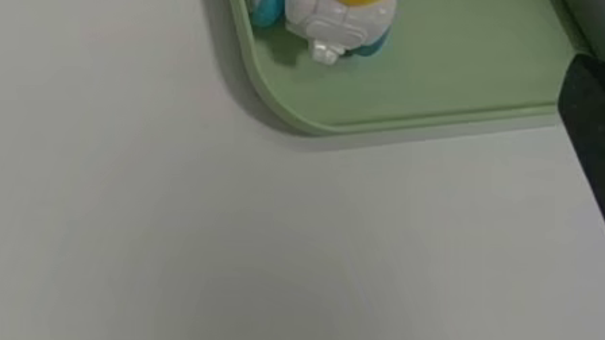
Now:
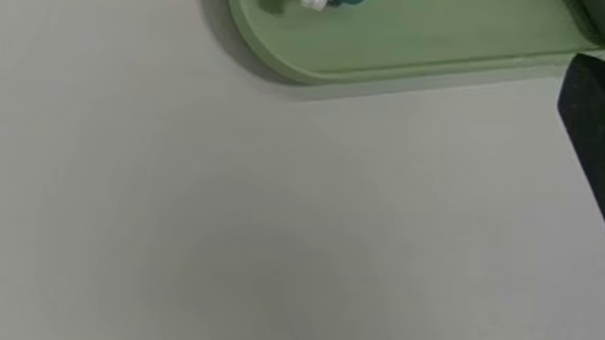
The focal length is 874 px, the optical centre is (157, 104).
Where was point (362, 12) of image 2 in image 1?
[373, 64]
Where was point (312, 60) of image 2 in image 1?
[322, 112]
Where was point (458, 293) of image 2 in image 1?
out of view
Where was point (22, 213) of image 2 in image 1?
[39, 263]
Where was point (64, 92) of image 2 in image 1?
[81, 144]
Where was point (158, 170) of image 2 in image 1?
[171, 221]
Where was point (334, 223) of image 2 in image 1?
[343, 272]
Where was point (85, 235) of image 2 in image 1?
[100, 284]
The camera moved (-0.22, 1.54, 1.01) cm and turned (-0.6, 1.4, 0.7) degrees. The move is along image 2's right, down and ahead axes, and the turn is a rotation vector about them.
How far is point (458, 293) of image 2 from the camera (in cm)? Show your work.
In image 1: out of view, so can't triangulate
Depth ≈ 33.9 cm
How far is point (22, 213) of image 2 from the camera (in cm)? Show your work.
In image 1: (39, 263)
Lens distortion: small
With the camera's turn undone = (39, 263) rotated by (0.6, -1.4, -0.7) degrees = (19, 256)
Disparity in y = 256 - 213 = 43 px
Pixels from centre = 256 - 104 = 152 px
Depth = (focal length × move down - pixels from centre × move ahead) / disparity = (874 × 1.54 - 152 × 1.01) / 43 = (1345.96 - 153.52) / 43 = 1192.44 / 43 = 27.7 cm
